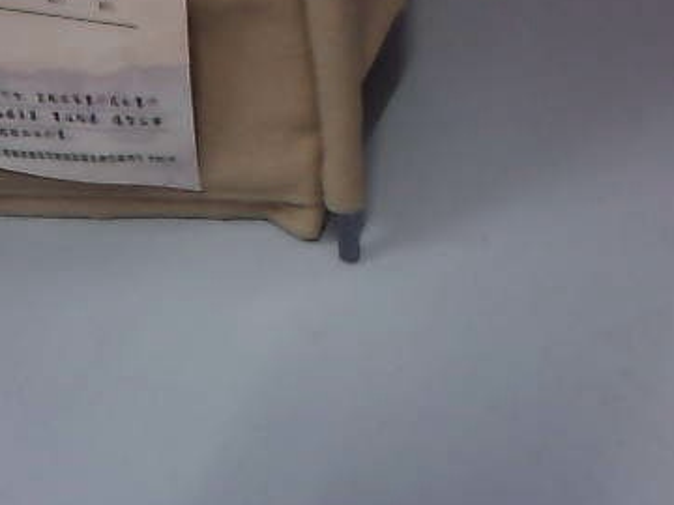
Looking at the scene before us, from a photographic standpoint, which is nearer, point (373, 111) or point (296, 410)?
point (296, 410)

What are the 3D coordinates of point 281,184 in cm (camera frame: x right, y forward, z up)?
(-1.3, 20.6, 1.7)

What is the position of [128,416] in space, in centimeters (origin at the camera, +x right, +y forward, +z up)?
(-4.6, 18.6, -3.6)

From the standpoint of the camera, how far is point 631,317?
0.178 meters

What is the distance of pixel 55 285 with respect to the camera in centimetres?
21.4

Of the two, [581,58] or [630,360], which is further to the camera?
[581,58]

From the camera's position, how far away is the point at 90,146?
0.680 ft

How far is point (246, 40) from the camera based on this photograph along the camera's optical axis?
0.197 m

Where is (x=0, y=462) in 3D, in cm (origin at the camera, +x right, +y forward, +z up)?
(-7.4, 18.4, -4.6)

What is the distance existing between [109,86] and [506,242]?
9.8cm

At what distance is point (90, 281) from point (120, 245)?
1.2cm

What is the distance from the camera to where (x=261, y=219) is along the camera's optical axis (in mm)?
215

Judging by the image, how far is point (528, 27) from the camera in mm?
240

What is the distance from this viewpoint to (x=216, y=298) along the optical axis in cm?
20.2

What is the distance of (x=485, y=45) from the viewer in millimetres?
239

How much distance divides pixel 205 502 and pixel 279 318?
0.045 m

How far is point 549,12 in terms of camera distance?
242 mm

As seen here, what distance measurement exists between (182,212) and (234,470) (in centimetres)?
7.7

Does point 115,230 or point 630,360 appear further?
point 115,230
